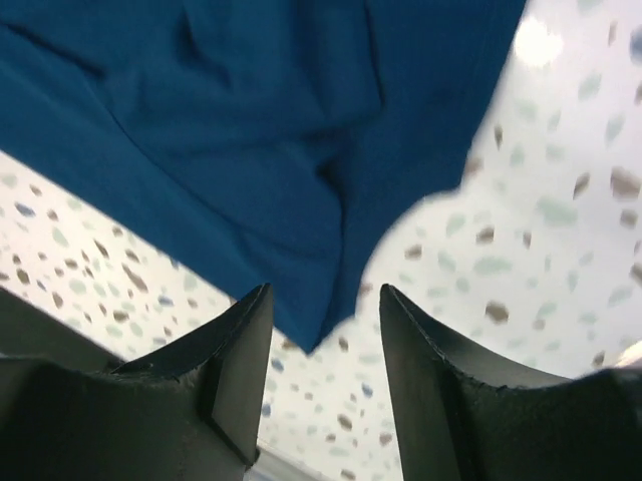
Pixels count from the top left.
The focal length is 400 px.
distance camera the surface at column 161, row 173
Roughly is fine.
Around 29 cm
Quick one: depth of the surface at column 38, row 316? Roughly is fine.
Around 43 cm
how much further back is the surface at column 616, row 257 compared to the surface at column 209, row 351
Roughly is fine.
Around 16 cm
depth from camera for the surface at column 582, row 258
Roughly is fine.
Around 25 cm
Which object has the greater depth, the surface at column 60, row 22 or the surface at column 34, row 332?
The surface at column 34, row 332
